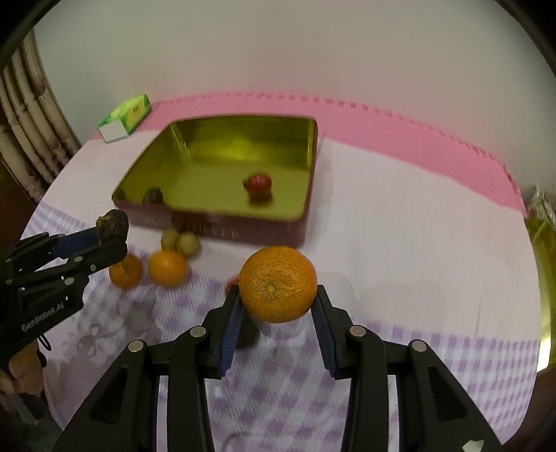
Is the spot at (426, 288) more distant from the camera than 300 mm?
no

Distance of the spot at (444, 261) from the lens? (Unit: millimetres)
191 mm

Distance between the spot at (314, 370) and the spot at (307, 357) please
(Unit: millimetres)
13 mm

